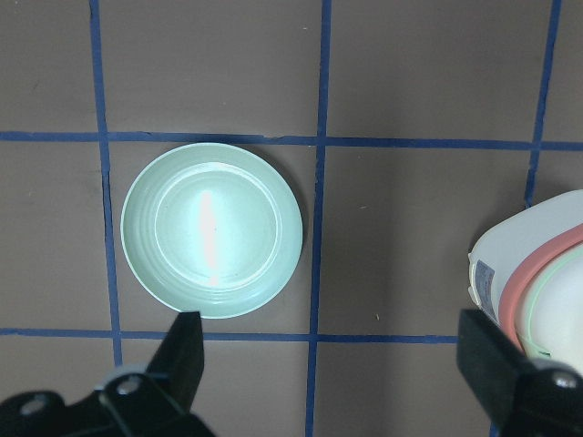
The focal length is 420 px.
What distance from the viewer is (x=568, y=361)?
342mm

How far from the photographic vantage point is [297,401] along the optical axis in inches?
20.52

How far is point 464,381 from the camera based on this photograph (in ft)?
1.71

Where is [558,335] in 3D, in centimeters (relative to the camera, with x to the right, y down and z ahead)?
(21.3, 9.5, 34.0)

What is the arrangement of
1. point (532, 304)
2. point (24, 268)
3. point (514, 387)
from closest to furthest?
point (514, 387)
point (532, 304)
point (24, 268)

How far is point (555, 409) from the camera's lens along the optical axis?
102mm

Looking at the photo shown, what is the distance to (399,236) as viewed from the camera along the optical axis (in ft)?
1.62

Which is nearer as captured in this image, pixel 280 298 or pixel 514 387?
pixel 514 387

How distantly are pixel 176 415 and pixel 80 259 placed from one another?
458 millimetres

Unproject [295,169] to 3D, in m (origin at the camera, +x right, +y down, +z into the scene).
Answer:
(0.000, -0.055, 0.480)

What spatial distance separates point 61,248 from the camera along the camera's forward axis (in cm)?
49.1

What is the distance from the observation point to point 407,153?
0.48 m

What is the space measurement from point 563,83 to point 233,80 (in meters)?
0.37

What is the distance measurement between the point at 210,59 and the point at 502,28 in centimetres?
32.1

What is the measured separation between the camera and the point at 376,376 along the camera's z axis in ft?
1.70

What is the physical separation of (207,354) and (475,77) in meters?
0.45

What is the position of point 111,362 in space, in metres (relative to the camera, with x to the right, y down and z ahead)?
(-0.224, 0.177, 0.513)

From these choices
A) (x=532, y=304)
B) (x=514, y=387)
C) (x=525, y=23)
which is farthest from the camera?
(x=525, y=23)

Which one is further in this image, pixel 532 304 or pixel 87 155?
pixel 87 155

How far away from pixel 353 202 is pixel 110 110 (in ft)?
0.96

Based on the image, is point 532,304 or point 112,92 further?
point 112,92

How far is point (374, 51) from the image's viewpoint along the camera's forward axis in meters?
0.46

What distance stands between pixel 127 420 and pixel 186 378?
0.03 metres
